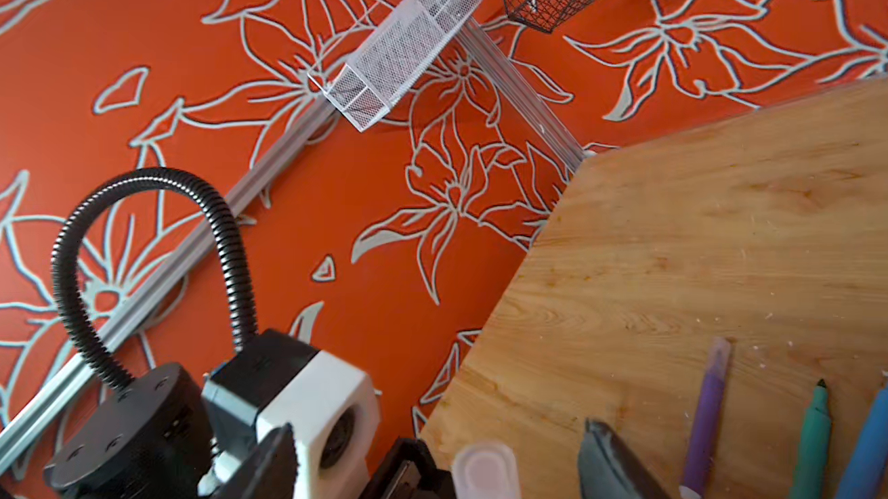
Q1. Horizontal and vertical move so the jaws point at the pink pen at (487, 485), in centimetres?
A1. 1.2 cm right / 1.8 cm down.

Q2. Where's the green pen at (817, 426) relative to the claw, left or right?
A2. Right.

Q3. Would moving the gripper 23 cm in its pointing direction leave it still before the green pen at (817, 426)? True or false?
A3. False.

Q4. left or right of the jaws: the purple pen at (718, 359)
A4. Right.

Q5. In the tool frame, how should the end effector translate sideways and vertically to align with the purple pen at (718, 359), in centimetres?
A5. 25.3 cm right / 22.4 cm down.

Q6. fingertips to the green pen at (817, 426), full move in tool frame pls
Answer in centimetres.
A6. 26.7 cm right / 19.5 cm down / 14.8 cm forward.

